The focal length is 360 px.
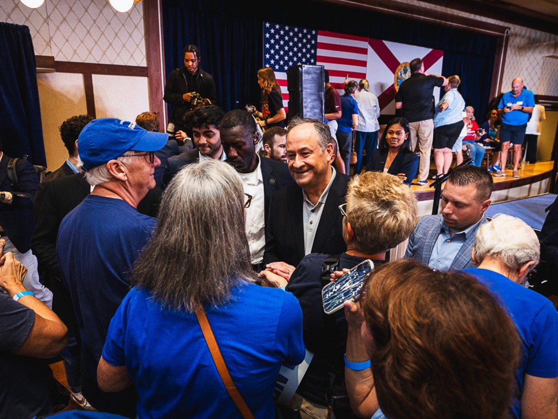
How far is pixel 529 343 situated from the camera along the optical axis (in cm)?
108

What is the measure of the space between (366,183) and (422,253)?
2.99ft

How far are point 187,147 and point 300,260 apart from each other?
2.33m

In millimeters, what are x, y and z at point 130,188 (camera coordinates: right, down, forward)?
(-598, -84, 1438)

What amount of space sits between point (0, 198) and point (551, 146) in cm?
1428

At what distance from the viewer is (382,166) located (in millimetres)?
3901

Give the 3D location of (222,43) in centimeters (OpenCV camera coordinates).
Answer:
(-97, -284, 619)

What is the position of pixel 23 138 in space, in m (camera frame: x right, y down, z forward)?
(-2.96, -0.82, 4.10)

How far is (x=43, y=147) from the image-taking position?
14.0 feet

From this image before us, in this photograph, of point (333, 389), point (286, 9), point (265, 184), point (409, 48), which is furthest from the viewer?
point (409, 48)

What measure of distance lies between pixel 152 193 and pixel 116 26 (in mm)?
3877

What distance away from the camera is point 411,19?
7956mm

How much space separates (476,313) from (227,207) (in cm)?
61

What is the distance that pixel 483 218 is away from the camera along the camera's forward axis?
1.97m

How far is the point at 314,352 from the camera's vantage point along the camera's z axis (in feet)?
4.04

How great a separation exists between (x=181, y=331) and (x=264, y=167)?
1.60 m

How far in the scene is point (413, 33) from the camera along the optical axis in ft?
27.0

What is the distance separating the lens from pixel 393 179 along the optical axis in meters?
1.36

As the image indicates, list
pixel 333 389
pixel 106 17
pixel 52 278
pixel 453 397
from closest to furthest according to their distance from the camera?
pixel 453 397
pixel 333 389
pixel 52 278
pixel 106 17

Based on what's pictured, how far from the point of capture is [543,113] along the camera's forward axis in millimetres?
9405

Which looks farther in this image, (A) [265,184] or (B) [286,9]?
(B) [286,9]

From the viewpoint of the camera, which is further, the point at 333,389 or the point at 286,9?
the point at 286,9

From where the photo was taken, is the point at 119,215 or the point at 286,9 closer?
the point at 119,215
